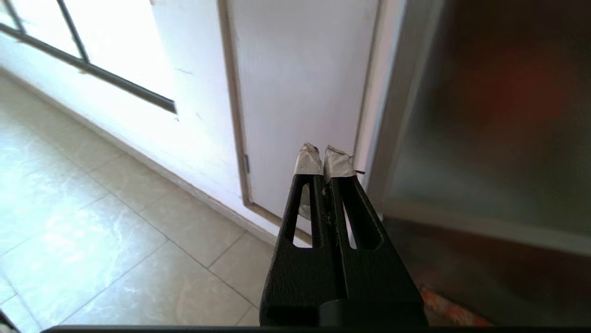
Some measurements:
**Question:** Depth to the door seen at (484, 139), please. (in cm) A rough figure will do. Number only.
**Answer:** 34

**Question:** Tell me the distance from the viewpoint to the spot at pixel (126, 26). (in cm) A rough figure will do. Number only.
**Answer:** 152

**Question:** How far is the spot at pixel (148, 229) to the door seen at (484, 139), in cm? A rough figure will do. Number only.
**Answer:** 171

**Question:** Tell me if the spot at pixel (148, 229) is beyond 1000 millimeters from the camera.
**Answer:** Yes

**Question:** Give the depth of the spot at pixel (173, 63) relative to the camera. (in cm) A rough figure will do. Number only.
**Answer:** 128

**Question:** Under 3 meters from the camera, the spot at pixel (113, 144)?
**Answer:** Yes

